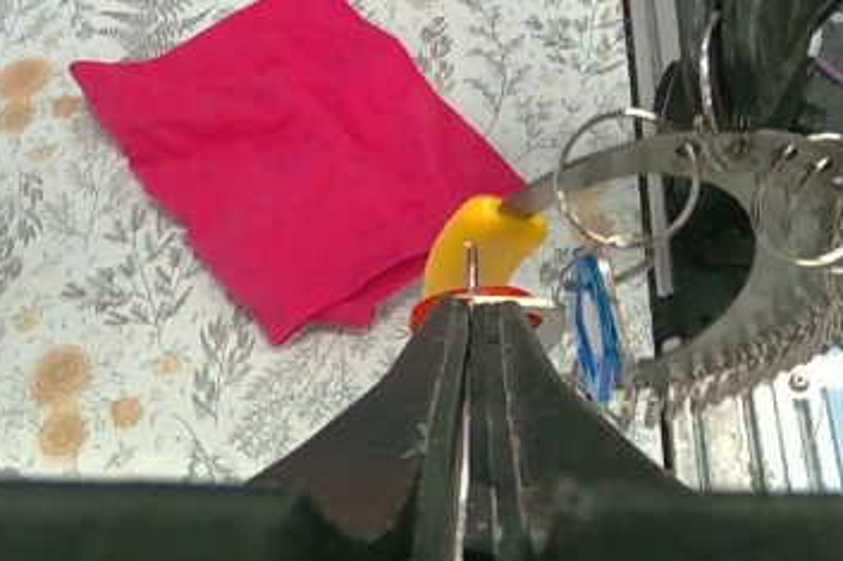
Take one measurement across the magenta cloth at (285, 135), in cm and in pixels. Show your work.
True size ≈ 20.8 cm
Edges: (184, 226), (392, 39)
Apparent size = √((392 - 184)² + (226 - 39)²) = 280 px
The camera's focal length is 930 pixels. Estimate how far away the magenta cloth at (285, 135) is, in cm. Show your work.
Depth = focal length × true size / apparent size = 930 × 20.8 / 280 = 69.1 cm
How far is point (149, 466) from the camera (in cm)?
53.6
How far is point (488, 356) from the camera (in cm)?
11.4
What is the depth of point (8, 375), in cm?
57.7
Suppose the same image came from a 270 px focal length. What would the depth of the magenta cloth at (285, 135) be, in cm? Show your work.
Depth = focal length × true size / apparent size = 270 × 20.8 / 280 = 20.1 cm
